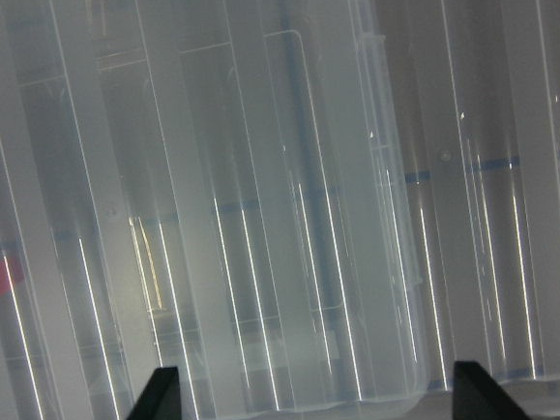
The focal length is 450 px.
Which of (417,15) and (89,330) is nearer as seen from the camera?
(417,15)

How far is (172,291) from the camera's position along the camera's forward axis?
0.343 meters

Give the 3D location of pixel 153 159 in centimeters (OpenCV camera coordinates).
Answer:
(-9.4, -3.8, 33.4)

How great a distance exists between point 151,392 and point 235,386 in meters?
0.234

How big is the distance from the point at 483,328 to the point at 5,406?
0.379 m

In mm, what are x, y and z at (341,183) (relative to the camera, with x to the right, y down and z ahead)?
(45, -19, 326)

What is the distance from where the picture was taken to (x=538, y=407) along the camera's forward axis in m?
0.329

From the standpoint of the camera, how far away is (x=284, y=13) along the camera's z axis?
1.039 ft

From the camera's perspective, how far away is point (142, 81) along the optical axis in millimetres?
328

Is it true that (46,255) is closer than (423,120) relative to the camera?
No

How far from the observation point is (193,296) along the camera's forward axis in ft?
1.121

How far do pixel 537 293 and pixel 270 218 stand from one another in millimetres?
200

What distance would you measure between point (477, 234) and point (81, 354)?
31.5cm

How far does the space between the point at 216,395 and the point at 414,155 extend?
0.234 m

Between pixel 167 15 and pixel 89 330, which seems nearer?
pixel 167 15

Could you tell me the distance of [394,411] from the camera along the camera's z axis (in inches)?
13.18

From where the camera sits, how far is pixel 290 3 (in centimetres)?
31.6

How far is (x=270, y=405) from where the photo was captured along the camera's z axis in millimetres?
344

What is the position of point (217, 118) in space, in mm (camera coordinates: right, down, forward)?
(-46, -66, 326)

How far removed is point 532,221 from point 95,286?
1.073 feet

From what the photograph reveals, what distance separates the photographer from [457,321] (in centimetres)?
32.9
